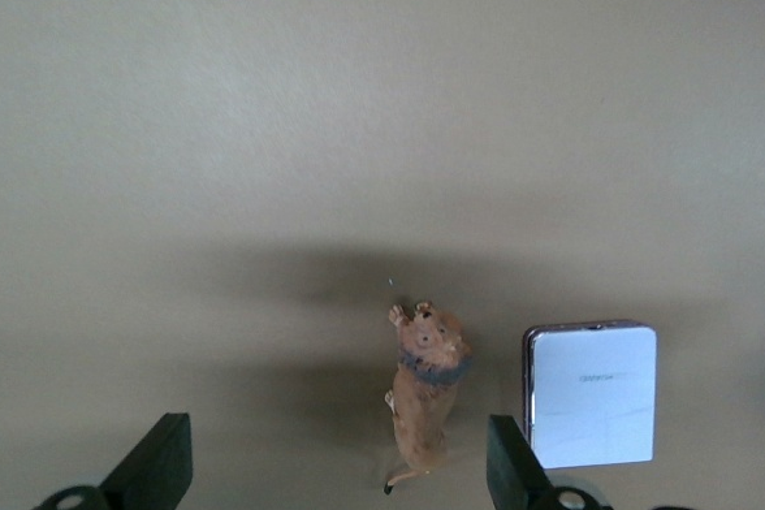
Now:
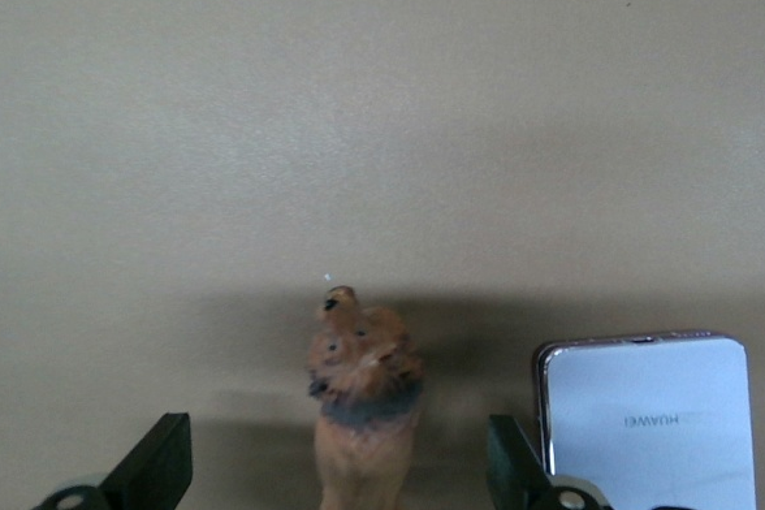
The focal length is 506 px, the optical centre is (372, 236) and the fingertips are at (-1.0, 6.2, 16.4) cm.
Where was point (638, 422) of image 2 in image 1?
[588, 379]
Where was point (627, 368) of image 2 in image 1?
[584, 346]
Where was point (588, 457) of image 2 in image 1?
[555, 401]
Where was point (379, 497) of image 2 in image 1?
[436, 424]
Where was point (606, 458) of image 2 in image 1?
[566, 401]
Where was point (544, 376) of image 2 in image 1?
[531, 349]
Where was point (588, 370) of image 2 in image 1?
[560, 346]
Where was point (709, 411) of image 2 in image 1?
[631, 372]
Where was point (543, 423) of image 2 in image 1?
[528, 380]
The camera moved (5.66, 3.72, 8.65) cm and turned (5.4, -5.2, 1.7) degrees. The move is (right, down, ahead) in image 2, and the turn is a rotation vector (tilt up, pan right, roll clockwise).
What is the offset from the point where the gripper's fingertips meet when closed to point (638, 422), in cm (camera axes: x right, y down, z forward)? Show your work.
Same point in image 1: (588, 379)
Lens distortion: small
Without the rotation = (588, 379) rotated by (-5.4, 5.2, -1.7) degrees = (658, 432)
Disparity in x = 658 - 638 = 20 px
Pixels from centre = 658 - 372 = 286 px
Depth = (focal length * move right - pixels from centre * move ahead) / disparity = (506 * 5.66 - 286 * 8.65) / 20 = (2863.96 - 2473.9) / 20 = 390.06 / 20 = 19.5 cm
Right of the camera ~ 10.4 cm
Down from the camera ~ 7.3 cm
Offset = (right, down, depth) - fingertips = (10.4, 7.3, 19.5) - (-1.0, 6.2, 16.4) = (11.4, 1.1, 3.1) cm
Between the fingers? no
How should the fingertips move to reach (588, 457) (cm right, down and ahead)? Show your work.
Same point in image 1: (555, 401)
Lens distortion: small
Without the rotation = (555, 401) rotated by (-5.4, 5.2, -1.7) degrees = (623, 457)
Disparity in x = 623 - 588 = 35 px
Pixels from centre = 623 - 372 = 251 px
Depth = (focal length * move right - pixels from centre * move ahead) / disparity = (506 * 5.66 - 251 * 8.65) / 35 = (2863.96 - 2171.15) / 35 = 692.81 / 35 = 19.8 cm
Right of the camera = (x - centre x) * depth / focal length = (588 - 372) * 19.8 / 506 = 8.5 cm
Down from the camera = (y - centre y) * depth / focal length = (457 - 236) * 19.8 / 506 = 8.6 cm
Offset = (right, down, depth) - fingertips = (8.5, 8.6, 19.8) - (-1.0, 6.2, 16.4) = (9.5, 2.4, 3.4) cm
Between the fingers? no
